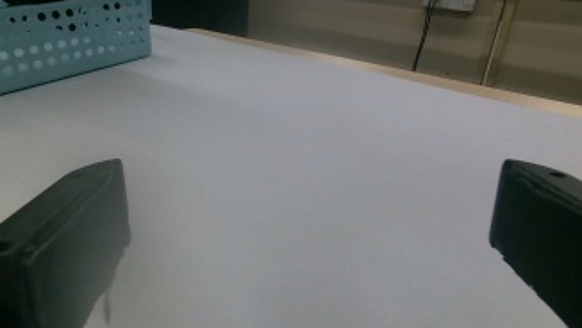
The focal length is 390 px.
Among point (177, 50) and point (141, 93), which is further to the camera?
point (177, 50)

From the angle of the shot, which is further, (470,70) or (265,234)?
(470,70)

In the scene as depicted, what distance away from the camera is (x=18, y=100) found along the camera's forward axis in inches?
14.41

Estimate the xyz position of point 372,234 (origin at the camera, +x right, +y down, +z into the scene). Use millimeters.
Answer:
(47, 40, 228)

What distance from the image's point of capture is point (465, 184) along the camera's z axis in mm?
273

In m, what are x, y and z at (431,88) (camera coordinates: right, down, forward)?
(0.154, -0.084, 0.431)

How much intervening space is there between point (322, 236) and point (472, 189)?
116 mm

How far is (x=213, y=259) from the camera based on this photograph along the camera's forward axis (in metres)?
0.205

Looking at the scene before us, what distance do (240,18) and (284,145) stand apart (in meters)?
1.229

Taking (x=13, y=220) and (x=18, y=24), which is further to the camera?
(x=18, y=24)

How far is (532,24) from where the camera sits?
1.252 metres

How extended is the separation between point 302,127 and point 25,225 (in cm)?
28.6

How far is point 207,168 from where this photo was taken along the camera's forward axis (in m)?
0.278

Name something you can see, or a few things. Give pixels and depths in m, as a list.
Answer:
- basket (11, 41): 0.363 m

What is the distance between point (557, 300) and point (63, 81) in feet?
1.548

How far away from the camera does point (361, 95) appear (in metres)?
0.408

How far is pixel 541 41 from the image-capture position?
126.3 cm

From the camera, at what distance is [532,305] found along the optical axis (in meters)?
0.190
